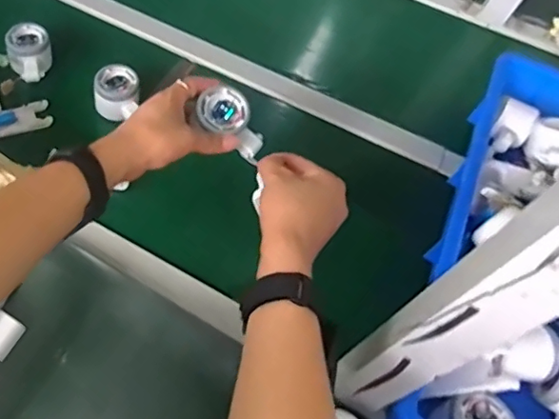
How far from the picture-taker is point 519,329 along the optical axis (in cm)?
36.3

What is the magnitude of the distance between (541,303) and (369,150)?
60.7 cm

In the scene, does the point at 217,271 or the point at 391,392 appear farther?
the point at 217,271

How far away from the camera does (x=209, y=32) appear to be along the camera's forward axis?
1325mm

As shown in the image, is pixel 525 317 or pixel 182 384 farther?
pixel 182 384

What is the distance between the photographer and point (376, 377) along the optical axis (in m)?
0.494

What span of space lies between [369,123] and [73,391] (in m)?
0.555

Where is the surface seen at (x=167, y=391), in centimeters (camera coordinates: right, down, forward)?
(-11.1, 17.5, 52.8)

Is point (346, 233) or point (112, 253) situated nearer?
point (112, 253)

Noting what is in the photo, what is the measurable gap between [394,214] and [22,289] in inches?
23.32

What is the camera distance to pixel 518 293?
33.7cm

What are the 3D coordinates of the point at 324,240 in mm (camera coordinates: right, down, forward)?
(34, 26, 490)

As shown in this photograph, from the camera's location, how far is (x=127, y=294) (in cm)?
55.9

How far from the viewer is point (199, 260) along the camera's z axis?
2.297 feet

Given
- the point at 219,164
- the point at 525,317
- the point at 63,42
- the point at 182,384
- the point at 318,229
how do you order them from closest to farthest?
the point at 525,317, the point at 318,229, the point at 182,384, the point at 219,164, the point at 63,42

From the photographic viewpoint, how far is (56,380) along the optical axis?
522 millimetres

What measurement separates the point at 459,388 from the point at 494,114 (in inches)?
14.98

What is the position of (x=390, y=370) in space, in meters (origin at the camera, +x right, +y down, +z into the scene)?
(0.083, 0.127, 0.475)

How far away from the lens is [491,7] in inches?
38.89

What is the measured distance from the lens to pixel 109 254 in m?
0.564

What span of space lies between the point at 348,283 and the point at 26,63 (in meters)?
0.608

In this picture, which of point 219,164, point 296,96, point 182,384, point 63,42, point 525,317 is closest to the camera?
point 525,317

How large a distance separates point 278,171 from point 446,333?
202 millimetres
